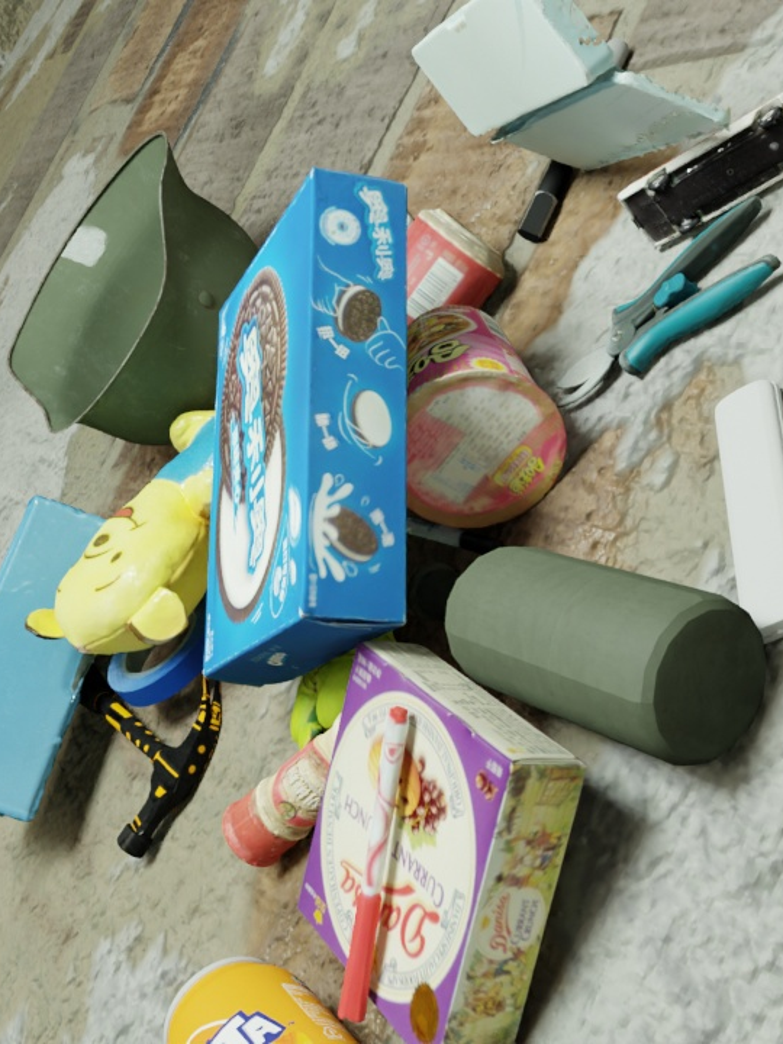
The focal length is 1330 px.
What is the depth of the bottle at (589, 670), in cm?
61.3
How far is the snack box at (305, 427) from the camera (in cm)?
73.0
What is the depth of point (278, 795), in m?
0.711
